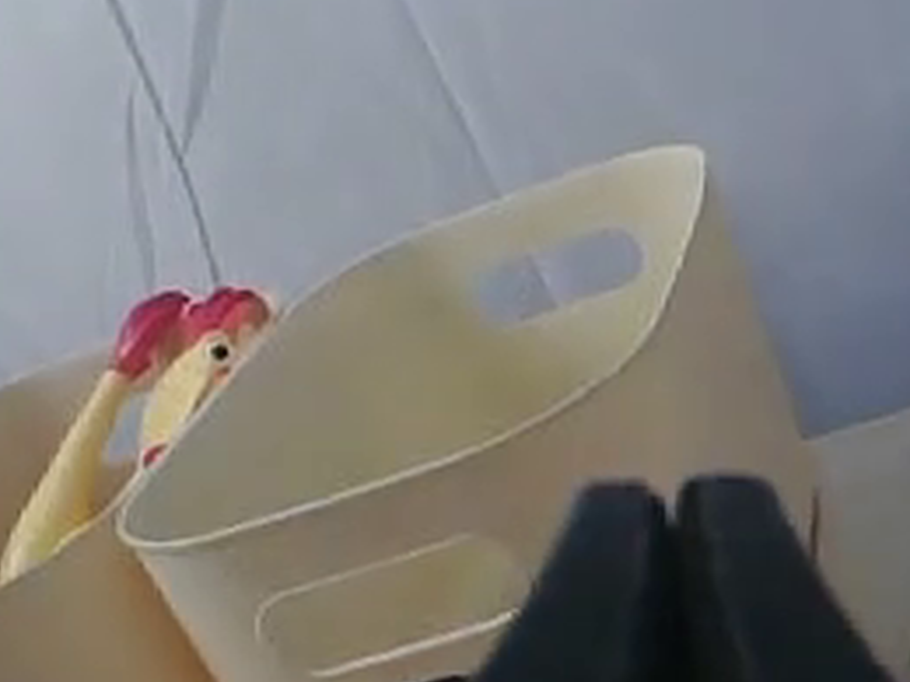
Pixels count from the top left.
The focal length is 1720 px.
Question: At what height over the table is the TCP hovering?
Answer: approx. 25.6 centimetres

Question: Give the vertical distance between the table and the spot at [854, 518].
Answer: approx. 0.0 centimetres

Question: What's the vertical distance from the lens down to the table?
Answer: approx. 31.4 centimetres

